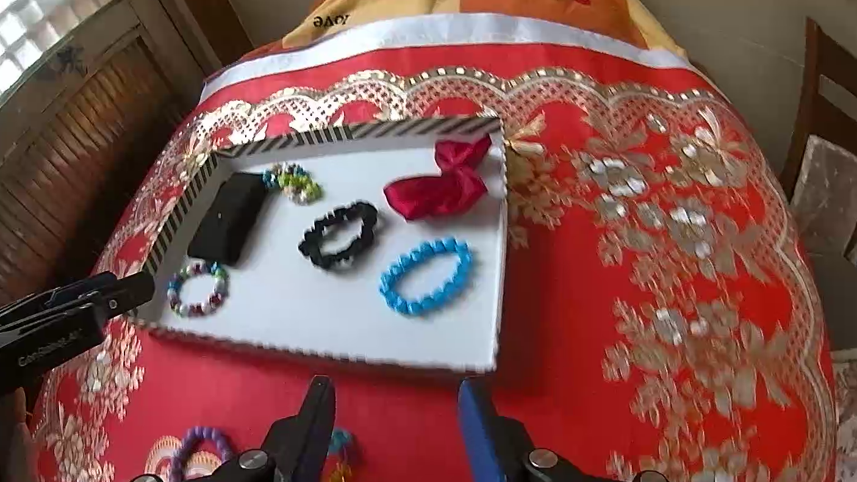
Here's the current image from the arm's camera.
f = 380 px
Question: The black scrunchie: how wide?
[1] 0.07 meters
[2] 0.13 meters
Answer: 1

Question: i need the depth for the dark red satin bow
[1] 0.28 meters
[2] 0.13 meters
Answer: 1

Question: Checking: how far is the black scrunchie from my camera right now?
[1] 0.18 meters
[2] 0.31 meters
Answer: 2

